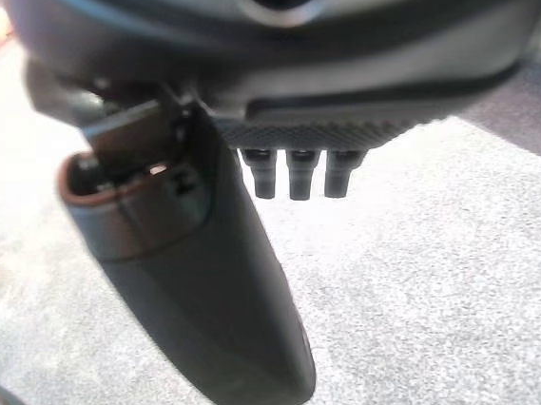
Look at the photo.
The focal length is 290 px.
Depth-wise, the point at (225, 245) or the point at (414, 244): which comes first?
point at (225, 245)
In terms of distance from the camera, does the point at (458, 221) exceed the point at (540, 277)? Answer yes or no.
Yes
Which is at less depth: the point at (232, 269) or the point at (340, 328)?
point at (232, 269)
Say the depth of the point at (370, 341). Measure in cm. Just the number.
41.4
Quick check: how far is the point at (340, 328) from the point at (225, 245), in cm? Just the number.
42.6
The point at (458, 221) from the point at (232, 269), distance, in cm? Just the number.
50.2
